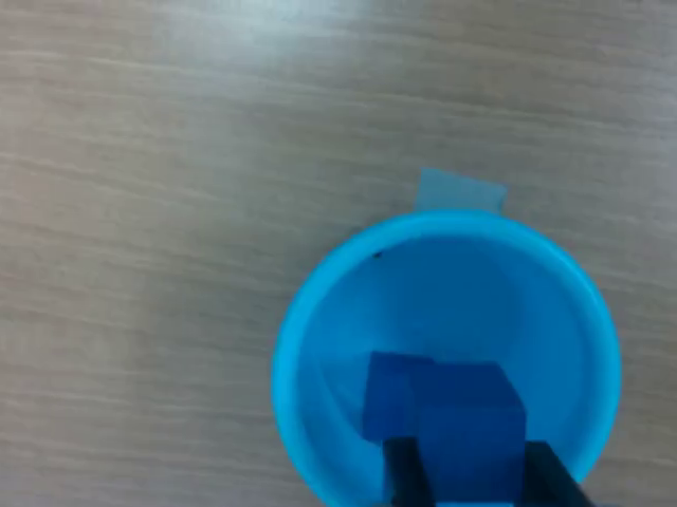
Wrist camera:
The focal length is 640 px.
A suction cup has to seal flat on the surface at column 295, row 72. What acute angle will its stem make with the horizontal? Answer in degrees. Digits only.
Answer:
90
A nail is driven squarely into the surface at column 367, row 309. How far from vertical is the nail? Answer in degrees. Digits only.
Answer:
5
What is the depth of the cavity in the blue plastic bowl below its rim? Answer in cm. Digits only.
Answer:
7
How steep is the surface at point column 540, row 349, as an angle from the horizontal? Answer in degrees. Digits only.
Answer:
84
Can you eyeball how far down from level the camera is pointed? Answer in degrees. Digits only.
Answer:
81
